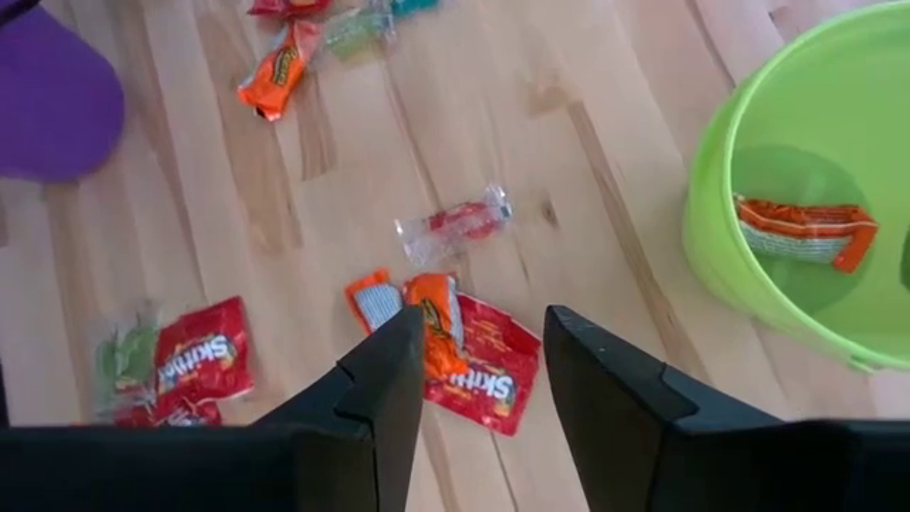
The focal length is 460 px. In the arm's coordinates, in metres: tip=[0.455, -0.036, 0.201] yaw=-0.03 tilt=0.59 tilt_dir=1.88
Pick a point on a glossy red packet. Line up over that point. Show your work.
Glossy red packet: pixel (489, 361)
Spot straight below the gripper: (537, 338)
Gap right in the picture ~ -0.030 m
Gap up in the picture ~ -0.016 m
Picture right, in the arm's axes = (cos(yaw), sin(yaw)) = (cos(-0.03), sin(-0.03)) = (1.000, -0.030)
Picture up, in the arm's axes = (-sin(yaw), cos(yaw)) = (0.030, 1.000)
Move = gap right * picture right + gap up * picture up = -0.030 * (1.000, -0.030) + (-0.016) * (0.030, 1.000) = (-0.030, -0.015) m
Target = tip + move = (0.455, -0.036) + (-0.030, -0.015) = (0.425, -0.051) m
Length of the move = sqrt((-0.030)**2 + (-0.015)**2) = 0.034 m
Lined up before moving (within 0.02 m)? 0.034 >= 0.02, so no
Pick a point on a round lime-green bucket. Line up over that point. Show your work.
Round lime-green bucket: pixel (818, 142)
Spot straight below the gripper: (537, 338)
Gap right in the picture ~ 0.174 m
Gap up in the picture ~ 0.115 m
Picture right, in the arm's axes = (cos(yaw), sin(yaw)) = (cos(-0.03), sin(-0.03)) = (1.000, -0.030)
Picture up, in the arm's axes = (-sin(yaw), cos(yaw)) = (0.030, 1.000)
Move = gap right * picture right + gap up * picture up = 0.174 * (1.000, -0.030) + 0.115 * (0.030, 1.000) = (0.177, 0.110) m
Target = tip + move = (0.455, -0.036) + (0.177, 0.110) = (0.632, 0.074) m
Length of the move = sqrt(0.177**2 + 0.110**2) = 0.208 m
Lined up before moving (within 0.02 m)? 0.208 >= 0.02, so no
